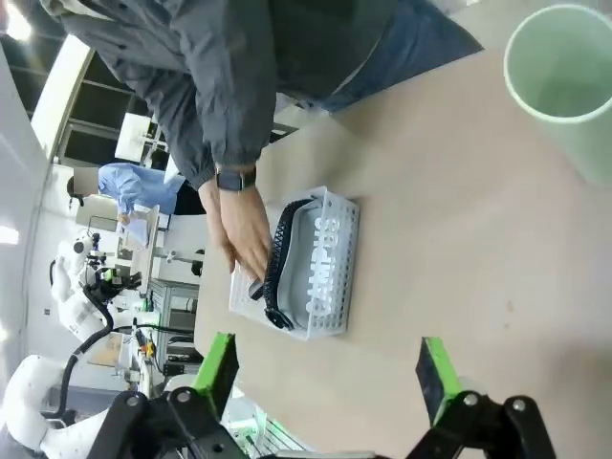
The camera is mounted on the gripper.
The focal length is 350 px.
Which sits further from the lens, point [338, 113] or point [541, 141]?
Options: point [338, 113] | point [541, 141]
point [338, 113]

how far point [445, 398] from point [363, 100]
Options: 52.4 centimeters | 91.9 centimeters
52.4 centimeters

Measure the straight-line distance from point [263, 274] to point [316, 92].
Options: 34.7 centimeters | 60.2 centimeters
34.7 centimeters

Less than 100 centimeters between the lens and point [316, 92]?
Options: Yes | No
Yes

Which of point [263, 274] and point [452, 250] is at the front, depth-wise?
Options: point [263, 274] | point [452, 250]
point [452, 250]

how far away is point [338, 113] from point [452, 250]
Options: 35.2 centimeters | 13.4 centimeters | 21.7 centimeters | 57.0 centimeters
35.2 centimeters

